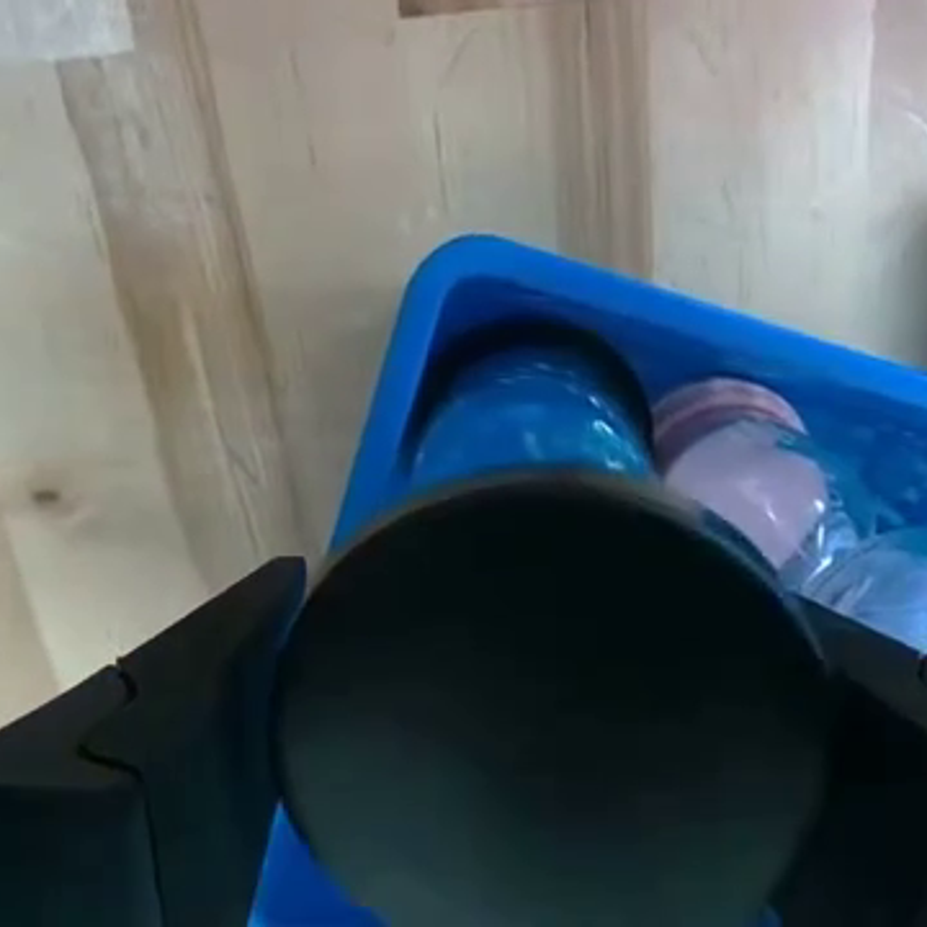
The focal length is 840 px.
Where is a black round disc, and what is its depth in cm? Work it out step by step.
Pixel: (549, 735)
Edge pixels: (279, 702), (824, 697)
Span in pixels = sqrt((824 - 279)^2 + (702 - 697)^2) = 545 px
Physical span: about 4.6 cm
Depth = focal length * physical span / span in pixels = 840 * 4.6 / 545 = 7.1 cm
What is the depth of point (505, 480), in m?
0.067
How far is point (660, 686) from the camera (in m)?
0.069
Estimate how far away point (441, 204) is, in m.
0.153
